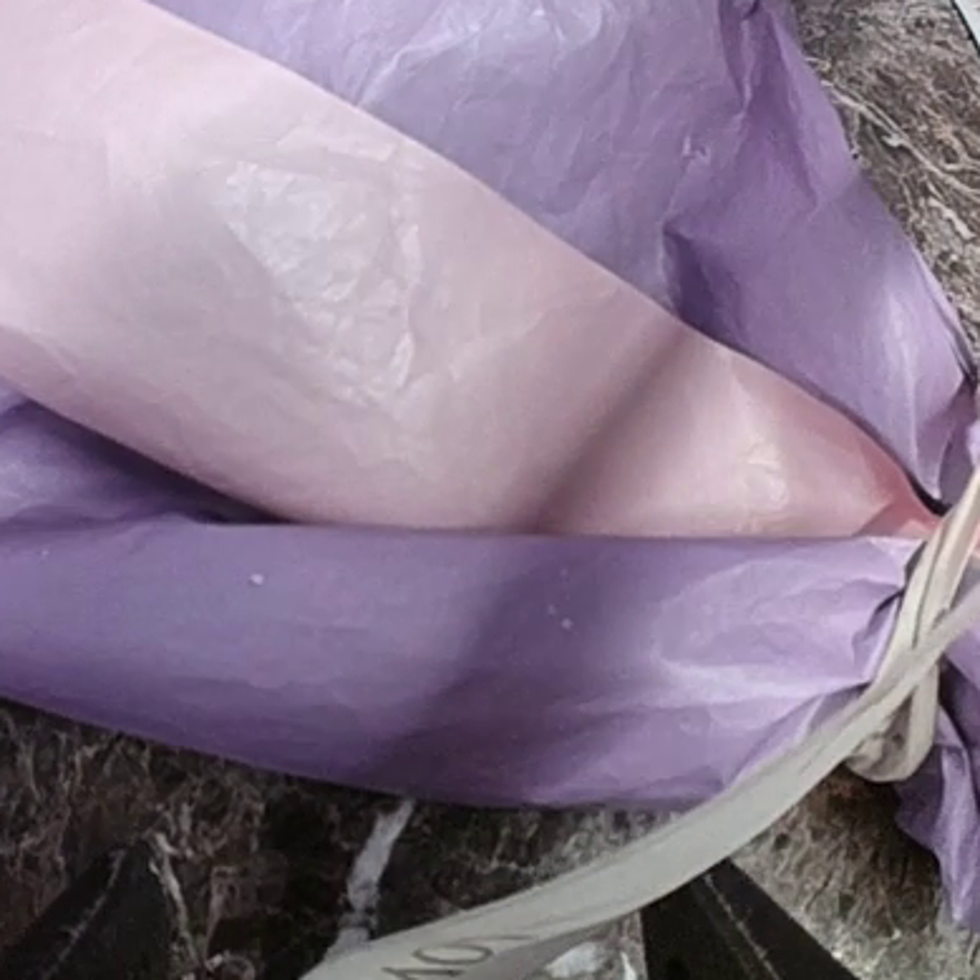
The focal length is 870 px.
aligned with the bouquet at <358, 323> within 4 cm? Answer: no
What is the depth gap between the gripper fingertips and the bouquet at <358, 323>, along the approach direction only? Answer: 1.6 in
